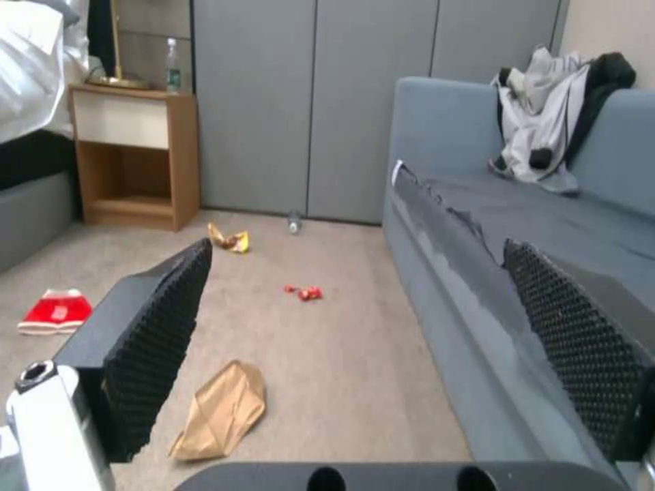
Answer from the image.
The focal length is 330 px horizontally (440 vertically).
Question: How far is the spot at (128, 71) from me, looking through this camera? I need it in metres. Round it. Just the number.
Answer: 1.6

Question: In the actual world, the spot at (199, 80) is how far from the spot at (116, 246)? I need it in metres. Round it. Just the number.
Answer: 0.7

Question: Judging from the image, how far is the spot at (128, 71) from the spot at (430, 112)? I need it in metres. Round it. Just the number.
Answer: 1.5

